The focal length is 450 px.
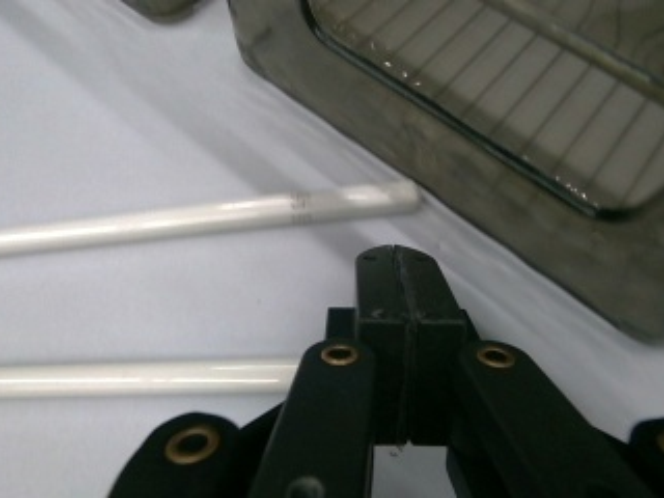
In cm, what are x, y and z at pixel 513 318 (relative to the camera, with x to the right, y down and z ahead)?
(4.6, 1.8, 11.2)

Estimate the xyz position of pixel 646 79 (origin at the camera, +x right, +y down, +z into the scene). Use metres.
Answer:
(0.046, -0.025, 0.064)

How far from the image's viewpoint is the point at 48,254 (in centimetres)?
11.7

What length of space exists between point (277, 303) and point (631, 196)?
0.079 meters

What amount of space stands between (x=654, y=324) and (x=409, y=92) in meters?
0.078

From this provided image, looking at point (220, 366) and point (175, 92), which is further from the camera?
point (175, 92)

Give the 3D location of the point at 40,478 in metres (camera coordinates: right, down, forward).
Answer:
(-0.062, 0.049, 0.097)

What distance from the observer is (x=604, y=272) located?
9.9cm

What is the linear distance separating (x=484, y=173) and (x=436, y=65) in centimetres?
2.7

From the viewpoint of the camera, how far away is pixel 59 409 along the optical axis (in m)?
0.103

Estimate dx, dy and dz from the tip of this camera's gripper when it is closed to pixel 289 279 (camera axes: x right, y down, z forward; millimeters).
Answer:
(-23, 1, 3)

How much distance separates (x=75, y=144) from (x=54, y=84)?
2.5 centimetres

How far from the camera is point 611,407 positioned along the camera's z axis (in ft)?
0.342

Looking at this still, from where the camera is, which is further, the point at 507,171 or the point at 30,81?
the point at 30,81

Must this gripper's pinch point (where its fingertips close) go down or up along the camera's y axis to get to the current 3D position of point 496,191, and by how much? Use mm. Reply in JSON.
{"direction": "up", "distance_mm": 20}

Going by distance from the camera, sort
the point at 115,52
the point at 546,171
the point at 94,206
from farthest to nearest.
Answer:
the point at 115,52 → the point at 94,206 → the point at 546,171

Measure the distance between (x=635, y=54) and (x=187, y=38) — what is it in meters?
0.130

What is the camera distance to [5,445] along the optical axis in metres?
0.100

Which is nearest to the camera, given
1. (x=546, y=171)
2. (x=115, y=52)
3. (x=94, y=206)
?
(x=546, y=171)

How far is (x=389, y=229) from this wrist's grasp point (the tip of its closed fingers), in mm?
15

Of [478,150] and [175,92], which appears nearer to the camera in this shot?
[478,150]

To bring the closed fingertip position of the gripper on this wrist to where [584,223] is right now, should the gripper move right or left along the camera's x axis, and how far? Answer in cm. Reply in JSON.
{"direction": "right", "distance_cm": 4.0}

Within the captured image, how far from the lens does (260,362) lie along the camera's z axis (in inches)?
3.83

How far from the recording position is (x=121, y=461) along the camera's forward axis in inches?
3.89

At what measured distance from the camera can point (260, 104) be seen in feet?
0.449

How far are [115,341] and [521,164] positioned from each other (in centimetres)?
10.1

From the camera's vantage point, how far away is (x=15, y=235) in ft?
0.389
